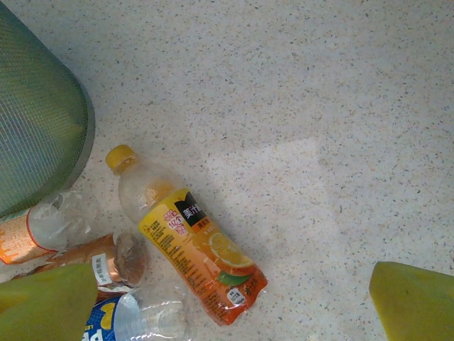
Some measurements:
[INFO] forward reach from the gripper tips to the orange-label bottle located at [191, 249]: 12.5 centimeters
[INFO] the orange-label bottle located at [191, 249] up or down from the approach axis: down
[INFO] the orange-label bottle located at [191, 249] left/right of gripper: left
